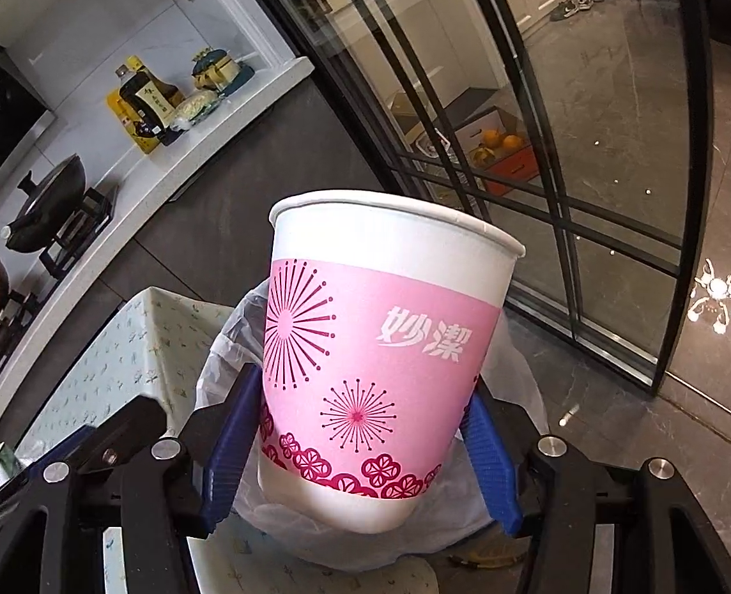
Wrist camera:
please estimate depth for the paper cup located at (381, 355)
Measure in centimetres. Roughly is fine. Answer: I'd say 9 cm.
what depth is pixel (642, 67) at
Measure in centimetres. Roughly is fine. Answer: Roughly 29 cm from the viewpoint.
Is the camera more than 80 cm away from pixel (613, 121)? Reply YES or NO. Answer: NO
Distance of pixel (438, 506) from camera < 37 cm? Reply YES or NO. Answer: YES
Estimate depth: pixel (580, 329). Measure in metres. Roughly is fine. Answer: Around 0.87 m.
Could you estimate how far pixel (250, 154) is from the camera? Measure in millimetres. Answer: Roughly 774 mm.
